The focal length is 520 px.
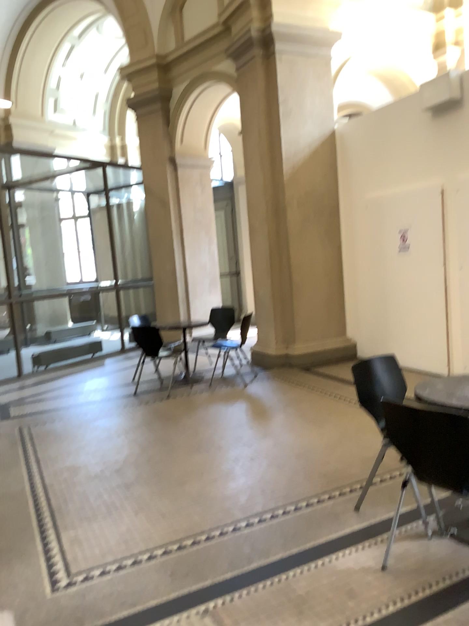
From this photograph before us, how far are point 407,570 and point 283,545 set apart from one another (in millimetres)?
612

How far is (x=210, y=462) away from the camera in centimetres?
380

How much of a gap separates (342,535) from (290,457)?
3.63 feet

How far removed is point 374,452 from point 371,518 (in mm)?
1007

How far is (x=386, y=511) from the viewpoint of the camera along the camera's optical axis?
113 inches

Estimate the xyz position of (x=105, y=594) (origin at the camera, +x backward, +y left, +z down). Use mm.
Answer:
(-2369, 596, 1292)

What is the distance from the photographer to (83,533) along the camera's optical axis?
9.54 ft

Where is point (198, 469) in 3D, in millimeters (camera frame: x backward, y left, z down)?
(-3684, 267, 1124)

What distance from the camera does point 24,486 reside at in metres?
3.61

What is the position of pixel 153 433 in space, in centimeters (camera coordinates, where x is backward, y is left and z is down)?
(-455, 72, 107)

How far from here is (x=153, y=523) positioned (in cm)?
297

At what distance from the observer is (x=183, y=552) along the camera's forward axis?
2.66 metres

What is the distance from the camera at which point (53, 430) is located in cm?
480

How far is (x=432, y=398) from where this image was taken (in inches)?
101

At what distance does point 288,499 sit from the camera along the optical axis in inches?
123
